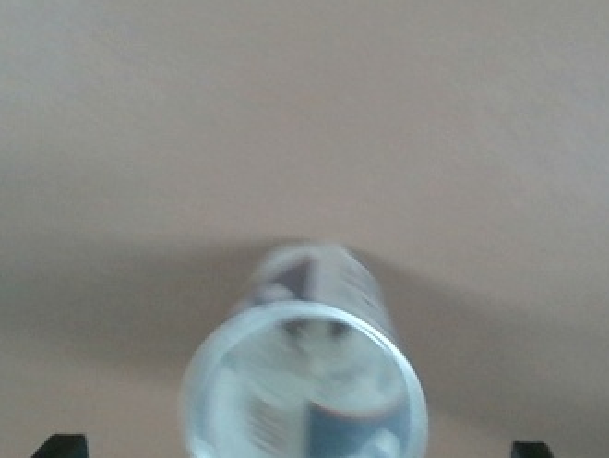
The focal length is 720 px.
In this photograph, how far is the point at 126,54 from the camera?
425mm

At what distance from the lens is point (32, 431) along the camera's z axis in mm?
452

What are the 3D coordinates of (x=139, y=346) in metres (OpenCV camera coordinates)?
(-0.100, 0.071, 0.444)

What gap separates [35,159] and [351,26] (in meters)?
0.204

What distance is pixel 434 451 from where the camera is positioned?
0.444 m

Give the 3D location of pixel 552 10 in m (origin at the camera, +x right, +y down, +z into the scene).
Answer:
(0.148, -0.130, 0.413)

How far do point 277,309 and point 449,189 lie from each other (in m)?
0.184

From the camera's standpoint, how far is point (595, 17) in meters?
0.412

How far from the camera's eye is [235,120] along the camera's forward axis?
427mm

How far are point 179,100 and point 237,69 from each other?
0.039 meters

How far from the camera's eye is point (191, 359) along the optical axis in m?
0.443

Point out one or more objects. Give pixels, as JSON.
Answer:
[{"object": "can", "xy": [303, 410]}]

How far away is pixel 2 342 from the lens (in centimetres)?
44.6

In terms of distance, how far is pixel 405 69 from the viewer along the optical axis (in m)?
0.420

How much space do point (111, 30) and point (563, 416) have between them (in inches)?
14.20
